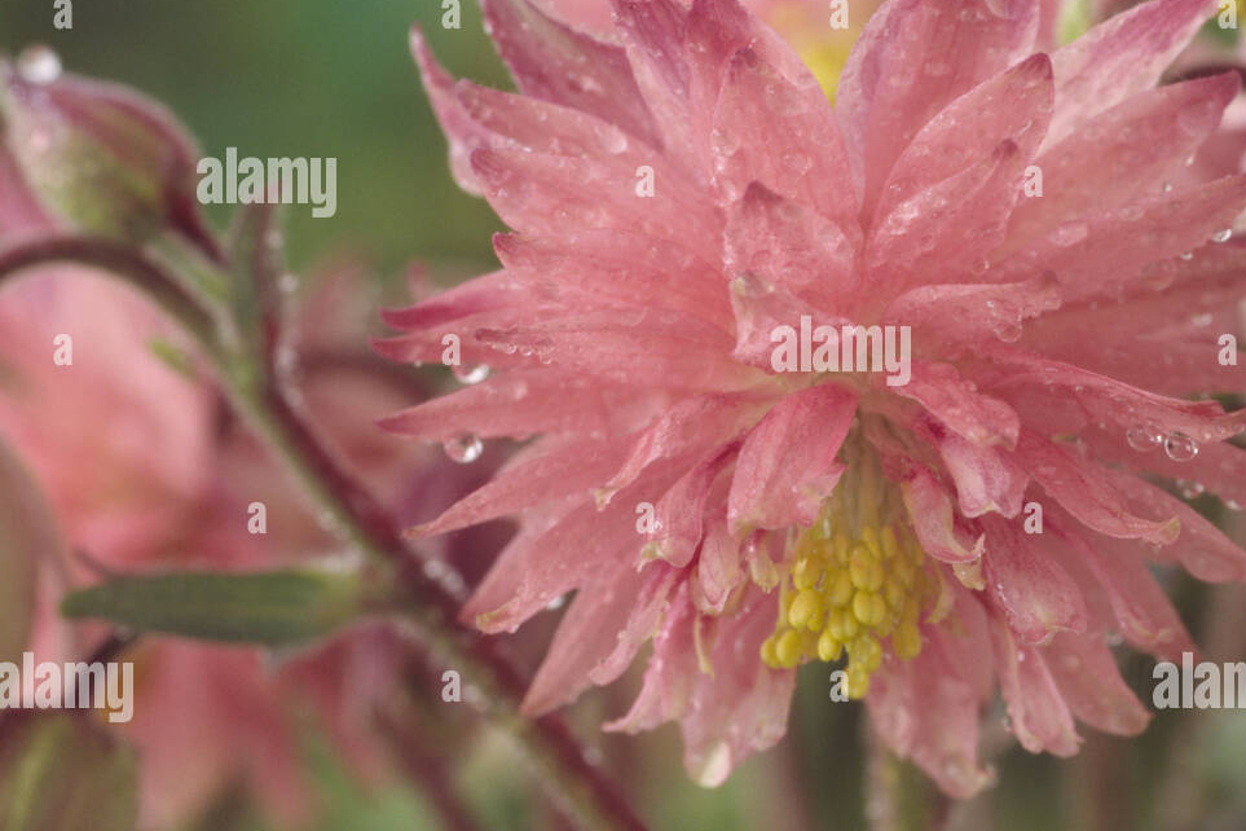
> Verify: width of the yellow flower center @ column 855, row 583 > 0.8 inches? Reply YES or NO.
NO
